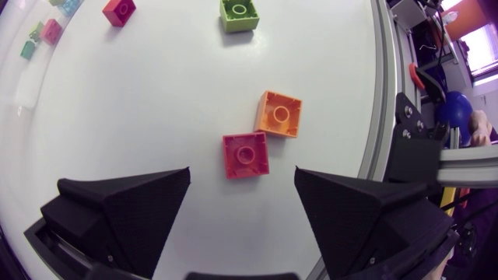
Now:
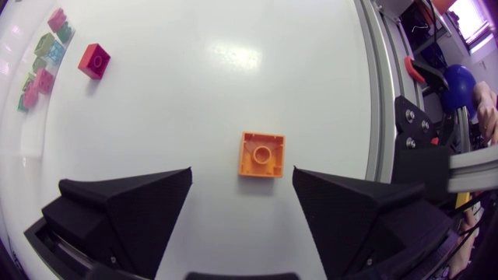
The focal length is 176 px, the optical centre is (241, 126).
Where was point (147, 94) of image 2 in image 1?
[171, 46]
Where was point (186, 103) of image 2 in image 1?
[210, 59]
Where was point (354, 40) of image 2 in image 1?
[366, 39]
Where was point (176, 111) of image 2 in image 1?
[199, 66]
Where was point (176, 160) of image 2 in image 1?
[192, 112]
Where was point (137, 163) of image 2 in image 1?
[149, 111]
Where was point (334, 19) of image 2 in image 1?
[351, 17]
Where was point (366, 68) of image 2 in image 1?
[373, 65]
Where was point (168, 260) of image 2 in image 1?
hidden
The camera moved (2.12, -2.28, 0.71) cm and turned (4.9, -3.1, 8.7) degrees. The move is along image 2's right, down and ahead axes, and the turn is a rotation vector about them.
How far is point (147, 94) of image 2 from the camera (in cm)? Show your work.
In image 1: (171, 46)
Lens distortion: too large to triangulate
Estimated depth ≈ 15.2 cm
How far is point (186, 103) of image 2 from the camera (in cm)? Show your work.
In image 1: (210, 59)
Lens distortion: small
With the camera's turn undone = (210, 59) rotated by (-4.9, 3.1, -8.7) degrees = (212, 81)
Shift in x = 212 - 186 = 26 px
Pixels from centre = 212 - 241 = -29 px
Depth = (focal length · move right - pixels from centre · move ahead) / shift = (176 · 2.12 - (-29) · 0.71) / 26 = (373.12 - (-20.59)) / 26 = 393.71 / 26 = 15.1 cm
